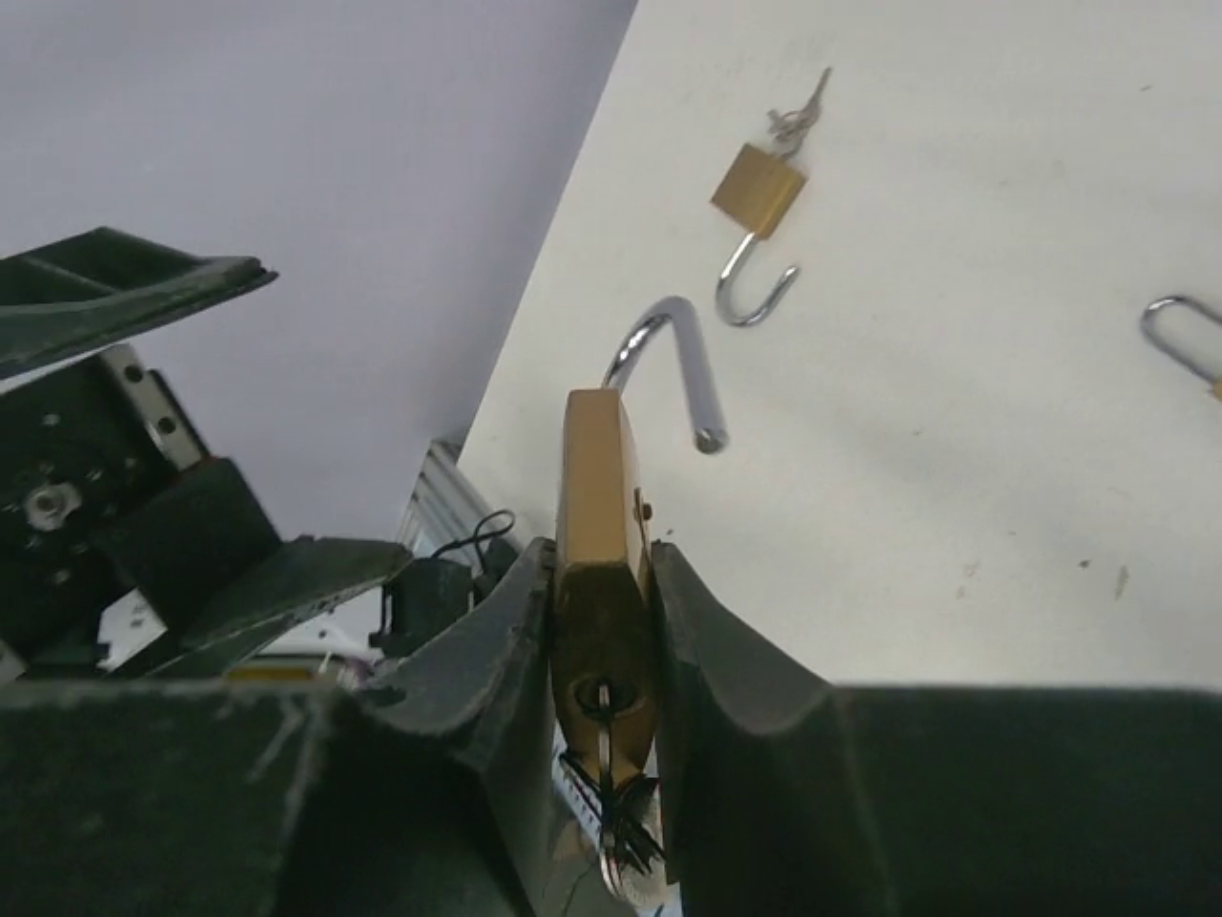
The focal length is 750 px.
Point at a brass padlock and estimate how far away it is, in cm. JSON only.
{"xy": [757, 191], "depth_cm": 53.4}
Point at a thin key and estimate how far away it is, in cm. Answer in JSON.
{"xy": [791, 125], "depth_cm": 53.3}
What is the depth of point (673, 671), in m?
0.082
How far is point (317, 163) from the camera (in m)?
0.711
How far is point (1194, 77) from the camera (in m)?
0.345
